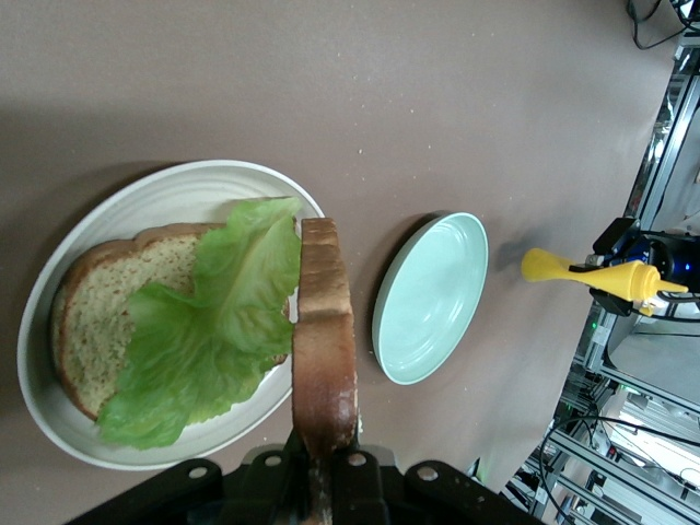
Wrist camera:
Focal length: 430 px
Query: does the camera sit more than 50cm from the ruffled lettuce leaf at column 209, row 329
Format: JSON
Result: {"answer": false}
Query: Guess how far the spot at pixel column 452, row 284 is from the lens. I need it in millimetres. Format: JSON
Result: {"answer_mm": 524}
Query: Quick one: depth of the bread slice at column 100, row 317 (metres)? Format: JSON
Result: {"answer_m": 0.214}
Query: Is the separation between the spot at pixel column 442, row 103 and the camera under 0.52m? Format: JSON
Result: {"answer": true}
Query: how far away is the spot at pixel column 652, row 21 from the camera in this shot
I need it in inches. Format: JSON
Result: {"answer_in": 31.3}
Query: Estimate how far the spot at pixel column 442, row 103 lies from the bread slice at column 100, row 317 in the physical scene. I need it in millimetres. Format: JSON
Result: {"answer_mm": 341}
